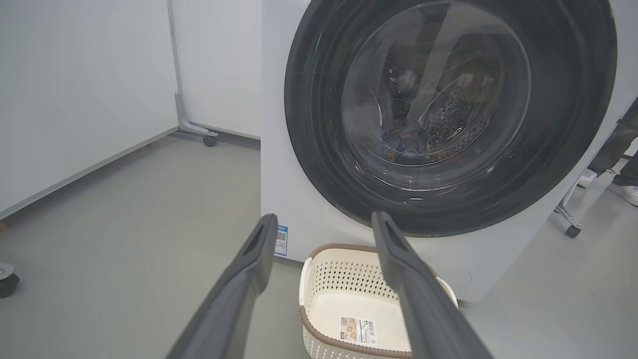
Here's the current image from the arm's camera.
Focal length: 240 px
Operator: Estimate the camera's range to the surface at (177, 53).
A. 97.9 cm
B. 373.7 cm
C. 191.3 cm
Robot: A.
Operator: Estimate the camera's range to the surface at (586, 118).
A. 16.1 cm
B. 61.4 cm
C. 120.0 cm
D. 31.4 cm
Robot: D.
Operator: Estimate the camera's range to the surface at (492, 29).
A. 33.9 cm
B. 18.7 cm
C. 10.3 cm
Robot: A.
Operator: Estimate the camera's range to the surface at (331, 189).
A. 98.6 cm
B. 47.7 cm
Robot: B.
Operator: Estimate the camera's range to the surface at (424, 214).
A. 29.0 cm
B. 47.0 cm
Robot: B.
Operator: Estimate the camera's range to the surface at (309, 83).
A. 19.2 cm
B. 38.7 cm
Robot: B.
